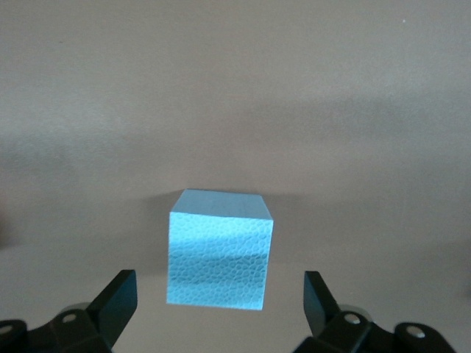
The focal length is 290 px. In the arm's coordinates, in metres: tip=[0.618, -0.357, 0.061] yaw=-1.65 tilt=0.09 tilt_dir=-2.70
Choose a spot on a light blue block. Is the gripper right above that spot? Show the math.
Light blue block: at (218, 251)
Where the gripper would land: (220, 282)
Offset right in the picture ≈ -0.001 m
Offset up in the picture ≈ 0.020 m
Picture right, in the arm's axes = (cos(yaw), sin(yaw)) = (cos(-1.65), sin(-1.65)) = (-0.079, -0.997)
Picture up, in the arm's axes = (-sin(yaw), cos(yaw)) = (0.997, -0.079)
Move = offset right · picture right + offset up · picture up = -0.001 · (-0.079, -0.997) + 0.020 · (0.997, -0.079) = (0.020, -0.001) m
Goal = tip + move = (0.618, -0.357) + (0.020, -0.001) = (0.638, -0.358) m
Distance to move = √(0.020² + (-0.001)²) = 0.02002 m
Lined up (within 0.02 m)? 0.02002 ≥ 0.02, so no
